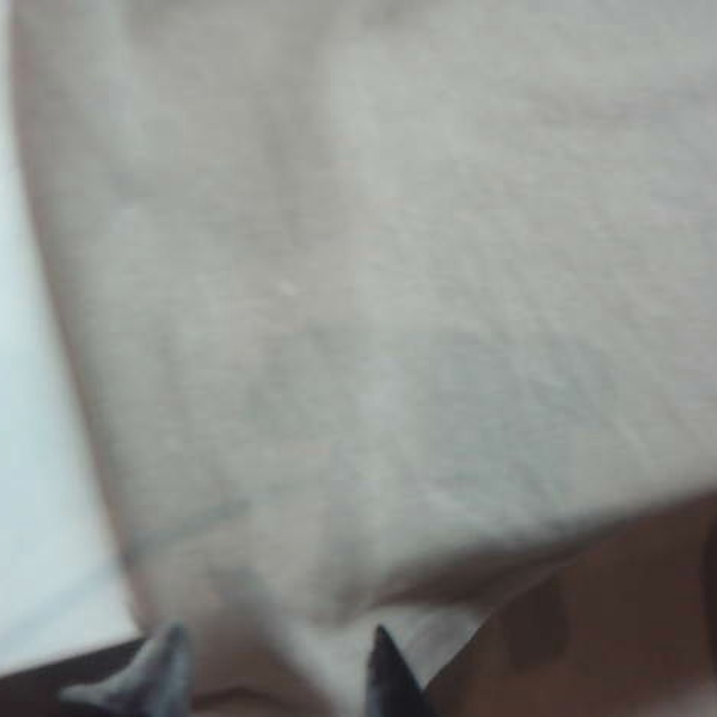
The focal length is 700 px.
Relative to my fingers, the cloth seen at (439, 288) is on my right.
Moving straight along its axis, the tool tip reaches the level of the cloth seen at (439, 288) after 10.8 cm.
